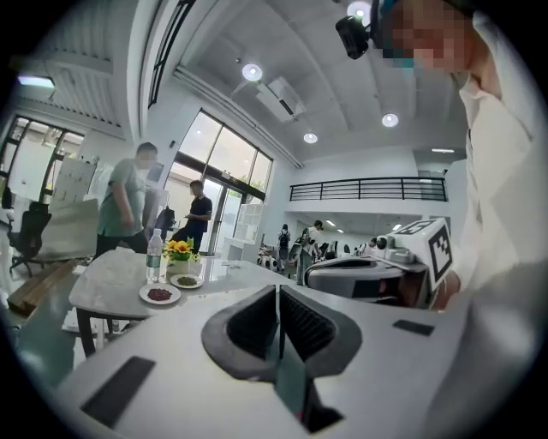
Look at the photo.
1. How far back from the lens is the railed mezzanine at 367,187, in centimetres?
about 406.6 centimetres
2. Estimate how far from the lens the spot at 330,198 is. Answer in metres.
about 4.890 metres
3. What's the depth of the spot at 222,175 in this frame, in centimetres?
about 387.2 centimetres
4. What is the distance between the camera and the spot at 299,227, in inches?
about 271.0 inches
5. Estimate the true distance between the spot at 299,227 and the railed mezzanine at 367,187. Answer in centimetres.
about 385.6 centimetres
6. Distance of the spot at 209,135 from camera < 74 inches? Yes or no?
no
